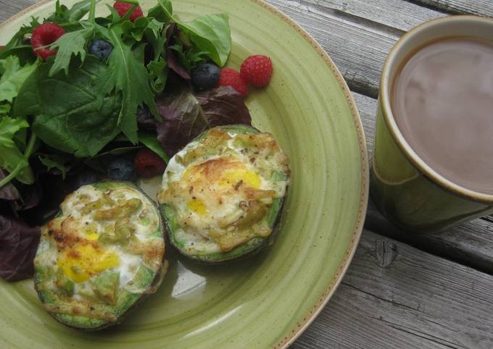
Width of the baked avocado half at [99, 255] please. (Unit: metres) Number only.
=> 0.070
For a two-finger grasp, how wide is the raspberry at [46, 39] (metres)? Number only.
=> 0.017
camera to the raspberry at [46, 39] distance pls
(Unit: metres) Number only.
=> 0.427
